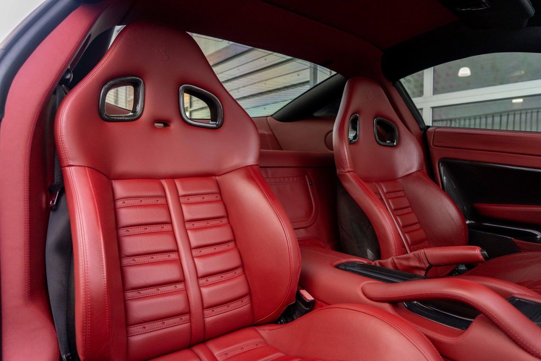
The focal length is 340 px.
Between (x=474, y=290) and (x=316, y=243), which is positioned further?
(x=316, y=243)

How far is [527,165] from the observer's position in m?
1.87

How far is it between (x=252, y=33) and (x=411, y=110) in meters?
1.31

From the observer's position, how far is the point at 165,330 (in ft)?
3.33

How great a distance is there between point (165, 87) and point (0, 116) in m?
0.46

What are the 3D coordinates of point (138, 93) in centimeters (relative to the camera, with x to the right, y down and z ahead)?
(-43, -29, 112)

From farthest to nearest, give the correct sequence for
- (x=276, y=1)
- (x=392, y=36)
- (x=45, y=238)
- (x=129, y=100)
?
(x=392, y=36) > (x=276, y=1) > (x=129, y=100) > (x=45, y=238)

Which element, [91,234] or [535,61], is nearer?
[91,234]

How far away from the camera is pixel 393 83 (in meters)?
2.30

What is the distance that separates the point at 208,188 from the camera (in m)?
1.24

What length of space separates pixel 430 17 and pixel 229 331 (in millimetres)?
1776

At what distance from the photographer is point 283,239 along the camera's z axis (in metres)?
1.11

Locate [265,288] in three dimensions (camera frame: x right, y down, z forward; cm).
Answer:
(-2, 36, 114)

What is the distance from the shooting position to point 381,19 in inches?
68.6

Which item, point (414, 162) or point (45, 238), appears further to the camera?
point (414, 162)

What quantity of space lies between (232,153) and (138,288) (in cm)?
55

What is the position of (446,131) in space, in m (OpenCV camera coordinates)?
(1.16, -0.32, 2.24)

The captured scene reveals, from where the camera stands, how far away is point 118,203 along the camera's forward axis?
3.42ft

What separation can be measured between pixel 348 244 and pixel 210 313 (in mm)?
994

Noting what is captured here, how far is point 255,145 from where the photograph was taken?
1.30 metres

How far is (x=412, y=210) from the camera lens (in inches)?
75.9

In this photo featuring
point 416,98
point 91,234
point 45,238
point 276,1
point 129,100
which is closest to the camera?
point 91,234

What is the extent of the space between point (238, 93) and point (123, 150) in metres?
1.61
